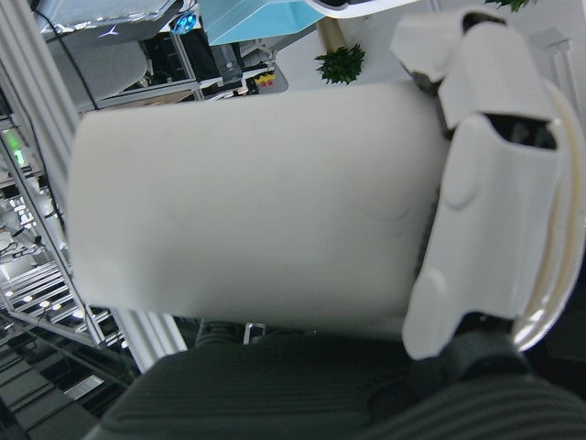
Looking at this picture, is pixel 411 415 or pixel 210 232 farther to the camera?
pixel 210 232

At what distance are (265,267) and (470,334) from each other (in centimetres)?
4.7

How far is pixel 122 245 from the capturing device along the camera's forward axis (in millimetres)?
109

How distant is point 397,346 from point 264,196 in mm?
47

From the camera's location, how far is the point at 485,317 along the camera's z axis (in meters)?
0.077

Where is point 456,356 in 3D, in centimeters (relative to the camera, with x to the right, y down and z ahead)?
(2.8, 2.3, 7.4)

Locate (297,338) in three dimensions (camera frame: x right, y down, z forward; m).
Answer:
(0.001, 0.028, 0.104)

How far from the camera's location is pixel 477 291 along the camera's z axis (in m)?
0.077

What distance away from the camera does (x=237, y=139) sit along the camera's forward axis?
100 mm

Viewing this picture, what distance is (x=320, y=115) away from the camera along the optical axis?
0.321 feet

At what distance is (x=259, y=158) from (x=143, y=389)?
0.054 metres

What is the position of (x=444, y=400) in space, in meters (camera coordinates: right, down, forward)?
(0.024, 0.029, 0.069)

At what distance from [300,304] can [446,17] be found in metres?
0.072

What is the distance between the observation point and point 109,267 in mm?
112

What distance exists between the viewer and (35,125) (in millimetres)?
526

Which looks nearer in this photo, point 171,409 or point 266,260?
point 171,409

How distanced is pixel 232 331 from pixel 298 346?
0.107ft

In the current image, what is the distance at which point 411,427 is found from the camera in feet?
0.221

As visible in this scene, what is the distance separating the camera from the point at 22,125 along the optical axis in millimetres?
521

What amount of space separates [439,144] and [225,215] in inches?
1.98

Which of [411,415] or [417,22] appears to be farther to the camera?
[417,22]
